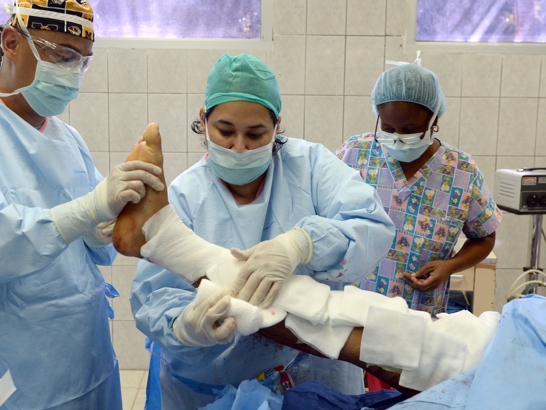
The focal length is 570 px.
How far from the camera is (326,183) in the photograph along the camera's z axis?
1379 millimetres

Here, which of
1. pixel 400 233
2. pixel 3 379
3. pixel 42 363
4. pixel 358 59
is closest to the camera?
pixel 3 379

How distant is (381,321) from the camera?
1.15 meters

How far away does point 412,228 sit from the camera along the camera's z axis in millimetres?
1909

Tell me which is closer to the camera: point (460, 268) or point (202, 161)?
point (202, 161)

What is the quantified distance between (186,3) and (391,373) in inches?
93.8

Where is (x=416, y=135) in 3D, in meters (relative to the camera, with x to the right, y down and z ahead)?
(0.47, -0.23, 1.89)

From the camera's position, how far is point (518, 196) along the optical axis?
250 cm

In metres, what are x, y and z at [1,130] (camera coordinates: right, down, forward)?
(-0.63, -0.17, 1.31)

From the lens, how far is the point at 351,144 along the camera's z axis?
208cm

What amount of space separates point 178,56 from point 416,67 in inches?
55.9

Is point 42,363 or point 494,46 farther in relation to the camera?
point 494,46

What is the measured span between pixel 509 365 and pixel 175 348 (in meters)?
0.64

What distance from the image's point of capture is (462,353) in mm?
1124

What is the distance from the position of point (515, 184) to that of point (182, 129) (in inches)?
64.0

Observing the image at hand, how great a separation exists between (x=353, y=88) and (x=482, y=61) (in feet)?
2.20

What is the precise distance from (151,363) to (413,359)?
28.3 inches

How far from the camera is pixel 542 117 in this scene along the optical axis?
3008mm

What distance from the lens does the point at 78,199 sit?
3.75ft

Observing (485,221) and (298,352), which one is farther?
(485,221)

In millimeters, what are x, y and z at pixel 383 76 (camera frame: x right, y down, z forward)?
(374, -434, 1962)

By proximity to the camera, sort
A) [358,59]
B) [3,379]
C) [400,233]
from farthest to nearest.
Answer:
[358,59] → [400,233] → [3,379]

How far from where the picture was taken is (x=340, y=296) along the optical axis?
1.22 m
